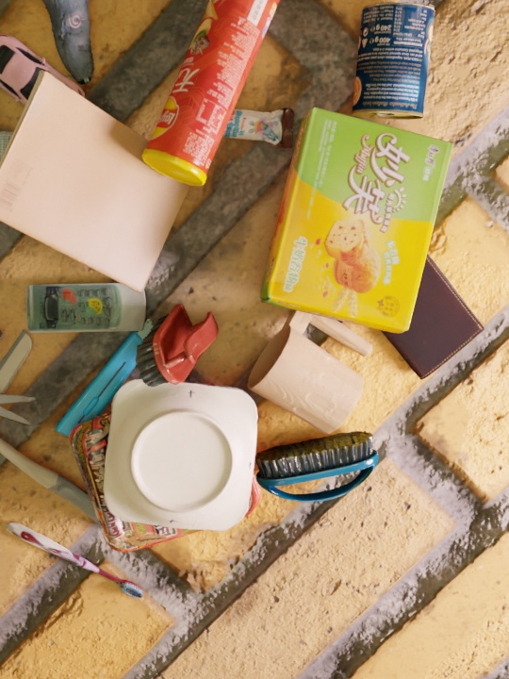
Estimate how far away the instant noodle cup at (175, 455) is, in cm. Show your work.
Opposite edges: (70, 441), (257, 441)
Physical size across the line of sight ~ 21.4 cm
Apparent size = 257 - 70 = 187 px
Focal length ~ 860 px
Depth = focal length * physical size / apparent size = 860 * 21.4 / 187 = 98.4 cm
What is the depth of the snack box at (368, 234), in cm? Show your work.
Opposite edges: (381, 123), (334, 318)
Physical size across the line of sight ~ 21.5 cm
Apparent size = sqrt((381 - 334)**2 + (318 - 123)**2) = 201 px
Depth = focal length * physical size / apparent size = 860 * 21.5 / 201 = 92.0 cm
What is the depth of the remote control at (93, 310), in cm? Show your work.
Opposite edges: (26, 308), (145, 306)
Physical size across the line of sight ~ 13.5 cm
Apparent size = sqrt((145 - 26)**2 + (308 - 306)**2) = 119 px
Depth = focal length * physical size / apparent size = 860 * 13.5 / 119 = 97.6 cm
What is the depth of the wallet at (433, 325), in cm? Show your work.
Opposite edges: (426, 258), (482, 330)
Physical size across the line of sight ~ 10.4 cm
Apparent size = sqrt((482 - 426)**2 + (330 - 258)**2) = 91 px
Depth = focal length * physical size / apparent size = 860 * 10.4 / 91 = 98.3 cm
